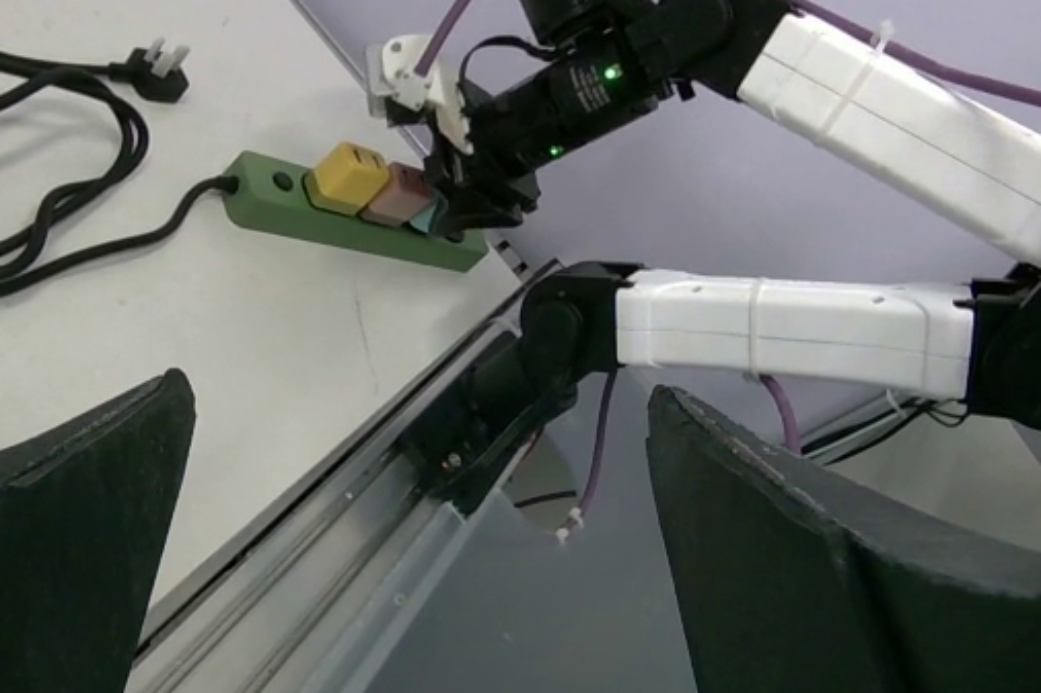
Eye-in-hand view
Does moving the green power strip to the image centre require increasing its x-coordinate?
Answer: Yes
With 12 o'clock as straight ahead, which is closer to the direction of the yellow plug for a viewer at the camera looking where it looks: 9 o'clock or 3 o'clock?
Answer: 9 o'clock
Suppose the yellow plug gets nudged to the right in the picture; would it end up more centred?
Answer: Yes
